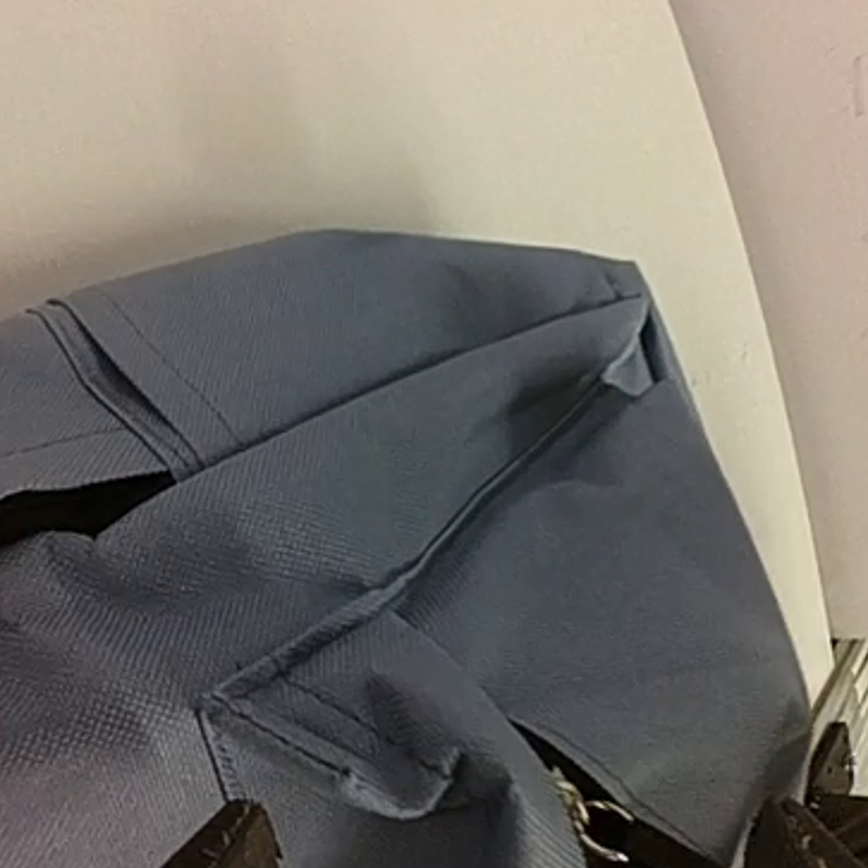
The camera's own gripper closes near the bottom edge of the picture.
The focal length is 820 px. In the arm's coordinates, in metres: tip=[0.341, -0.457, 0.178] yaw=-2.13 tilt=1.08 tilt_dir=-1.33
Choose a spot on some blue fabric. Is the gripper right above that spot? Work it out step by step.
Blue fabric: pixel (443, 524)
Going straight down, the gripper lands at: (269, 774)
Error right in the image ≈ 0.051 m
Error up in the image ≈ 0.049 m
Image right, in the arm's axes = (cos(yaw), sin(yaw)) = (cos(-2.13), sin(-2.13)) = (-0.531, -0.848)
Image up, in the arm's axes = (-sin(yaw), cos(yaw)) = (0.848, -0.531)
Move = error right × image right + error up × image up = 0.051 × (-0.531, -0.848) + 0.049 × (0.848, -0.531) = (0.014, -0.069) m
New position = tip + move = (0.341, -0.457) + (0.014, -0.069) = (0.355, -0.526) m
Distance to move = √(0.014² + (-0.069)²) = 0.070 m
Lined up (within 0.02 m)? 0.070 ≥ 0.02, so no
